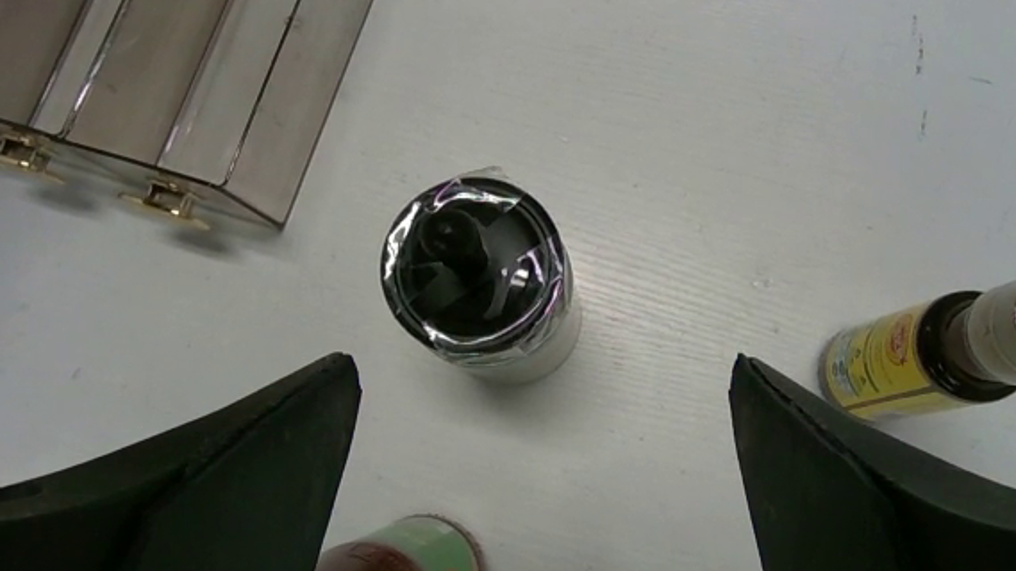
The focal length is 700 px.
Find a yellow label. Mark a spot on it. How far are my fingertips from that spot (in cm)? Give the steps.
Where the fingertips would meet: at (542, 374), depth ≈ 14.9 cm
Yellow label: at (875, 375), depth ≈ 26.0 cm
Ahead = object depth - fingertip depth = 26.0 - 14.9 = 11.1 cm
Right of the fingertips ≈ 12.0 cm
Down from the fingertips ≈ 1.3 cm
Straight-line distance = sqrt(ahead^2 + right^2 + down^2) = sqrt(11.1^2 + 12.0^2 + 1.3^2) = 16.4 cm
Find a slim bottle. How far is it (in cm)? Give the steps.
Position in the image: (961, 348)
Opposite edges: (959, 293), (984, 401)
Size in the image = sqrt((984 - 959)^2 + (401 - 293)^2) = 111 px
Real size ≈ 3.4 cm
Distance from the camera = focal length * real size / size in the image = 700 * 3.4 / 111 = 21.4 cm
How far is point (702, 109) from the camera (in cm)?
35.4
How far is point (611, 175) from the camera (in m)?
0.350
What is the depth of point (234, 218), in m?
0.357
